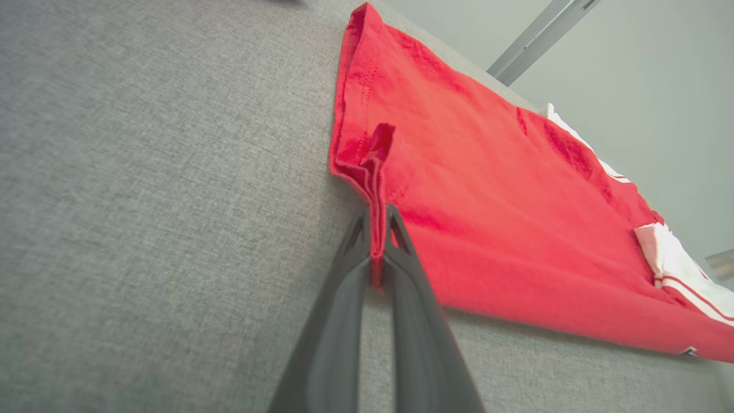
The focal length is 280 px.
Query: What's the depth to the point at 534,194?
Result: 21.4 centimeters.
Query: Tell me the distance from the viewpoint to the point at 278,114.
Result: 14.6 centimeters.
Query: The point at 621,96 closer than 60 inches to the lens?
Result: Yes.
